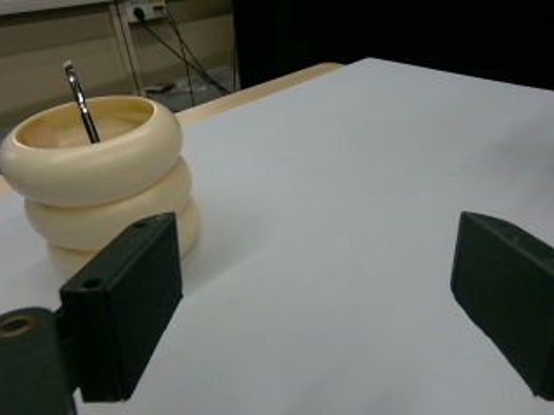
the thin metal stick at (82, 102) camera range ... 24 centimetres
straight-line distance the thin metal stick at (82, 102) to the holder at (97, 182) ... 8 centimetres
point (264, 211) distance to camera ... 34 centimetres
